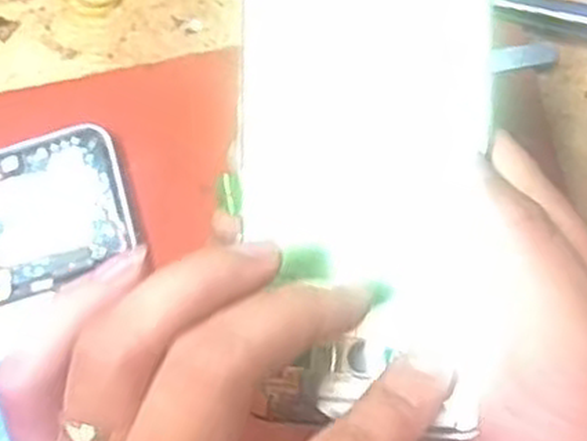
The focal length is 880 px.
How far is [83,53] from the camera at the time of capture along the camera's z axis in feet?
1.215

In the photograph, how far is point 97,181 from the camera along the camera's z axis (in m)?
0.342

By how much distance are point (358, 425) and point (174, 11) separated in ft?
0.700

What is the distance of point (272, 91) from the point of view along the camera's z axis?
263mm

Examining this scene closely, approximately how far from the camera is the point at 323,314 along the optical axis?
0.709 feet

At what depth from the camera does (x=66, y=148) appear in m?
0.348

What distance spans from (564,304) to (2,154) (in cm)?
22.8

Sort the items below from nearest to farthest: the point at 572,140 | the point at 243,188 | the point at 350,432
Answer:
the point at 350,432, the point at 243,188, the point at 572,140

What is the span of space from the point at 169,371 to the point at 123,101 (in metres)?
0.176

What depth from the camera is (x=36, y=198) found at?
13.53 inches

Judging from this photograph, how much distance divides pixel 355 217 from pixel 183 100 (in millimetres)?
123

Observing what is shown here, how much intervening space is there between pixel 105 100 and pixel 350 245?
141 millimetres

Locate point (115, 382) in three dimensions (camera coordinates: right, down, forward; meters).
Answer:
(-0.040, 0.036, 0.204)

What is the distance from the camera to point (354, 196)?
26.1 centimetres

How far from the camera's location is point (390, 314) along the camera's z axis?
261 mm

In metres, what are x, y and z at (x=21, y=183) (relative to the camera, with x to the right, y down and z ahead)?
(-0.103, -0.015, 0.346)

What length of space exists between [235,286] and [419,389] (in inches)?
2.21

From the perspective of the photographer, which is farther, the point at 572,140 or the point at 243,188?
the point at 572,140

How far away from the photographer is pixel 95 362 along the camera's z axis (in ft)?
0.671

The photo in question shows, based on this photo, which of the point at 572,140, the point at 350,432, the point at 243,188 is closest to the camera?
the point at 350,432

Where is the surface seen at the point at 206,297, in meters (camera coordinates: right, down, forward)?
(-0.021, 0.018, 0.214)

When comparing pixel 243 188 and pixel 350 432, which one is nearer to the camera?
pixel 350 432
